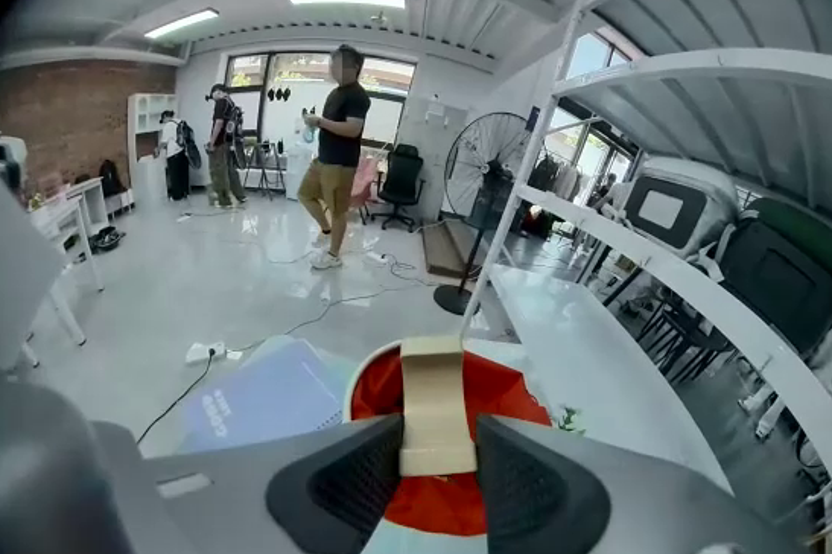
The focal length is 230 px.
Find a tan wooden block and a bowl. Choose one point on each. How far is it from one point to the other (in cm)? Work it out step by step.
Tan wooden block: at (434, 405), depth ≈ 10.2 cm
Bowl: at (513, 393), depth ≈ 21.0 cm
Offset across the image ≈ 8.4 cm
Depth offset = 21.0 − 10.2 = 10.8 cm
Straight-line distance = √(offset across the image² + depth offset²) = √(8.4² + 10.8²) = 13.7 cm
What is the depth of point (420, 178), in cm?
319.6
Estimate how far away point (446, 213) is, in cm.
366.9
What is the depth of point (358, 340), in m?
1.392
